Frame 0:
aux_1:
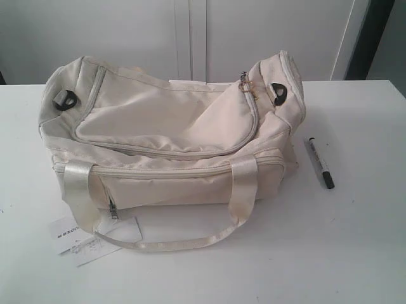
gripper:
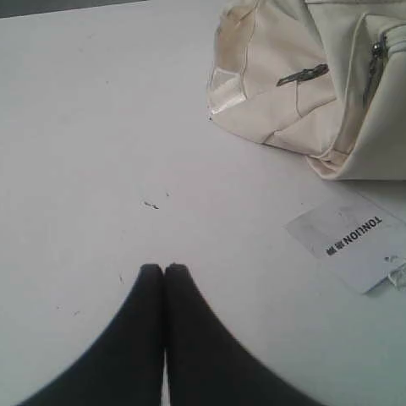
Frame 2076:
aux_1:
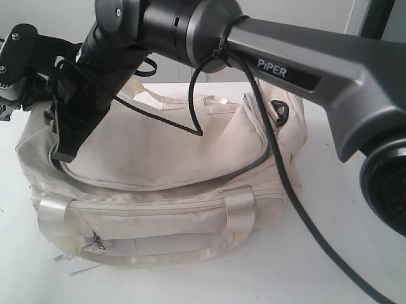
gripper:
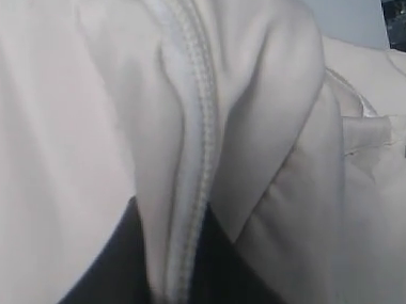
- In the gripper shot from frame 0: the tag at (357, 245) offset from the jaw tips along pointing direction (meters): 0.141
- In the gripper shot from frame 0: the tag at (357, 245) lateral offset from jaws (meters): 0.128 right
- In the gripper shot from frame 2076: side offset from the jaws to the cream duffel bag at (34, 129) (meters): 0.053 left
